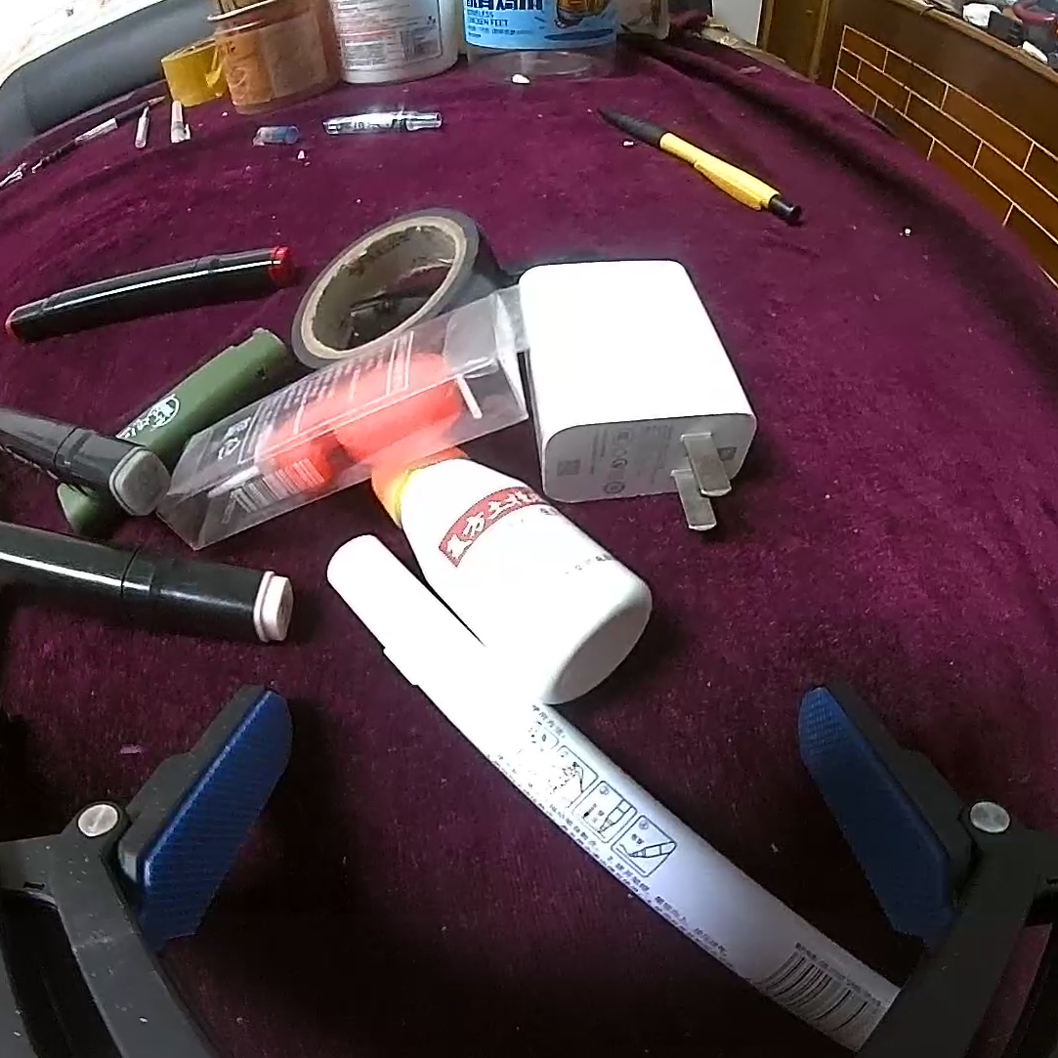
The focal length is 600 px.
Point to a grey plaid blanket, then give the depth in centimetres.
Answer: can't see any grey plaid blanket
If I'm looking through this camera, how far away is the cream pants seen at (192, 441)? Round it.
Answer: not in view
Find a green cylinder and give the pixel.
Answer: (203, 407)
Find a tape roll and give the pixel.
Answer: (394, 280)
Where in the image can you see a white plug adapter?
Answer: (633, 393)
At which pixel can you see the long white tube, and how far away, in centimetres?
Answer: (623, 813), 9 centimetres
